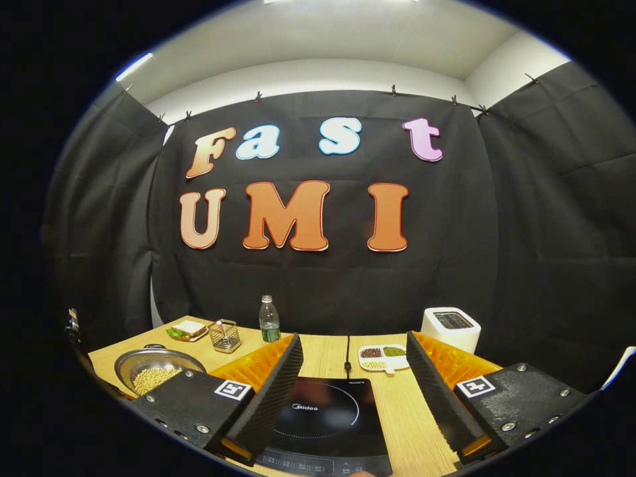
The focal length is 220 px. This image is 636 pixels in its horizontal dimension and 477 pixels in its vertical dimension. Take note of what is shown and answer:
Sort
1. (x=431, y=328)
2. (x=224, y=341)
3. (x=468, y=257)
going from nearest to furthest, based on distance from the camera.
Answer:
(x=431, y=328) < (x=224, y=341) < (x=468, y=257)

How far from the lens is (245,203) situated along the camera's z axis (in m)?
0.928

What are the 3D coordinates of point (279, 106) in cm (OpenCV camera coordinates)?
(-25.0, -82.4, 96.0)

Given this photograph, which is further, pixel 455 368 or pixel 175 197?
pixel 175 197

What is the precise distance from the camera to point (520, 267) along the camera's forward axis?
602 millimetres

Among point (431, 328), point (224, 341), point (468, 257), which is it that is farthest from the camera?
point (468, 257)

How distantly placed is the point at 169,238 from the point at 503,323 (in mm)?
1665

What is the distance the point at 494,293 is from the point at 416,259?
0.483m

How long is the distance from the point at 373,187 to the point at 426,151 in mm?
360

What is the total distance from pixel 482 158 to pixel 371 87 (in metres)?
0.842

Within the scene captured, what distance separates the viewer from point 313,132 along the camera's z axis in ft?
3.046

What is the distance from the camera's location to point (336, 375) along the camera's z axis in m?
0.469

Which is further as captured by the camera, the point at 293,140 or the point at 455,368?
the point at 293,140

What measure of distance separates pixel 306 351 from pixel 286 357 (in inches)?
24.83

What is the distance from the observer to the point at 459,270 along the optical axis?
0.783 m

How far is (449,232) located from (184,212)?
124.6 cm

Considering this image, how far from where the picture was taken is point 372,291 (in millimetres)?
841

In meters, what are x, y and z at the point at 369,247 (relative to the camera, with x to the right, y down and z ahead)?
(0.209, 0.042, 0.856)

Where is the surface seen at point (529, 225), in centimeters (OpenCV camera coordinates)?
(88.5, -7.3, 56.7)

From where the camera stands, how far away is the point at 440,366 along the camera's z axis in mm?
81

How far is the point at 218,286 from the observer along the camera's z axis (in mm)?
925

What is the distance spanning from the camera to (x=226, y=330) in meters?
0.623

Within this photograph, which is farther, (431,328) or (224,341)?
(224,341)
